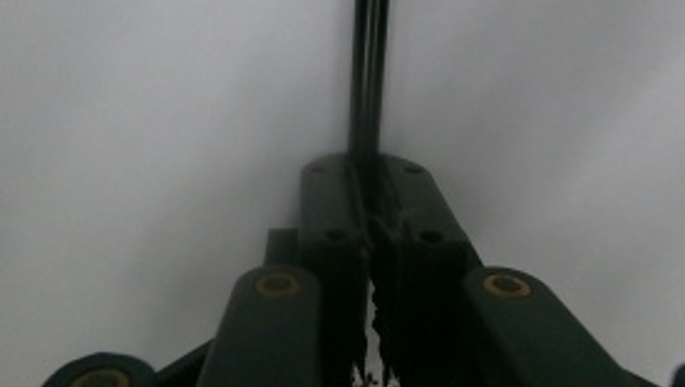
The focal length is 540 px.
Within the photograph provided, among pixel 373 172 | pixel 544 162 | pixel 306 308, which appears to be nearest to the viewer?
pixel 306 308

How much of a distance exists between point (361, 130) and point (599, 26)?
4.9 centimetres

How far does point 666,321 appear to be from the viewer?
12.9 centimetres

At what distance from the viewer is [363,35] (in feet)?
0.314

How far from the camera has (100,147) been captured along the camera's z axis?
98 mm

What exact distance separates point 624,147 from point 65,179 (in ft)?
0.361

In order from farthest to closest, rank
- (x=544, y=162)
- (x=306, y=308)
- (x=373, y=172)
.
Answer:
(x=544, y=162) → (x=373, y=172) → (x=306, y=308)

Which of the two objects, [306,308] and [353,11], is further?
[353,11]

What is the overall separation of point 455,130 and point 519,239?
0.029 metres

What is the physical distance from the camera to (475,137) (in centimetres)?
10.7

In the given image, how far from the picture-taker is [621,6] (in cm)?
10.1

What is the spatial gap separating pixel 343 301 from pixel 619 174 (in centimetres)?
7.1

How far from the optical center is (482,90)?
0.340 feet

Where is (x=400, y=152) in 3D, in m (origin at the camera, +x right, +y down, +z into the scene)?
(0.011, -0.008, 0.103)

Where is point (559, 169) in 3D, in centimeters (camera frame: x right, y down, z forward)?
(4.4, -0.5, 11.2)

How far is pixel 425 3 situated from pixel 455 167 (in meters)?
0.032

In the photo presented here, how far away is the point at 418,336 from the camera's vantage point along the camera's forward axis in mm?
77

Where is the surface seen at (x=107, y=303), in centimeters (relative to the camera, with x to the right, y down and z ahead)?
(-4.9, 2.3, 10.9)

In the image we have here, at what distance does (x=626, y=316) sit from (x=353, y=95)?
0.269ft

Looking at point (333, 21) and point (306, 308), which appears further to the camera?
point (333, 21)

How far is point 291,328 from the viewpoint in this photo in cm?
6.2

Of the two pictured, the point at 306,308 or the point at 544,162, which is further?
the point at 544,162

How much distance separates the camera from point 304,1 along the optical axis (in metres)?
0.094
